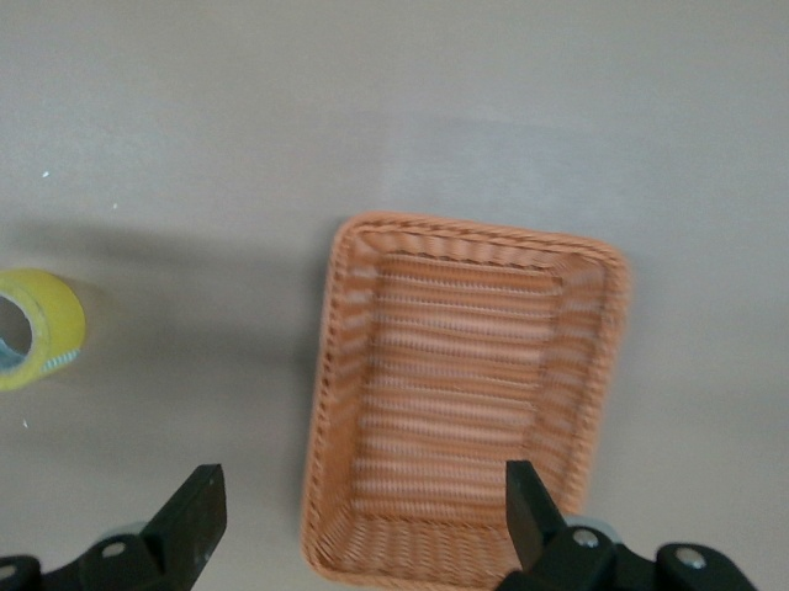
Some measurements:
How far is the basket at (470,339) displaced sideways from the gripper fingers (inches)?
3.3 in to the right

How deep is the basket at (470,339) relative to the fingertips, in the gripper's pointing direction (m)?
0.291 m

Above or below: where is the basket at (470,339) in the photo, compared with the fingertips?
above

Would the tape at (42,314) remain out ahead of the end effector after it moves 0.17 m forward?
yes

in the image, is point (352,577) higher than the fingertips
no

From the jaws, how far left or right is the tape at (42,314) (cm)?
29.8 cm to the left

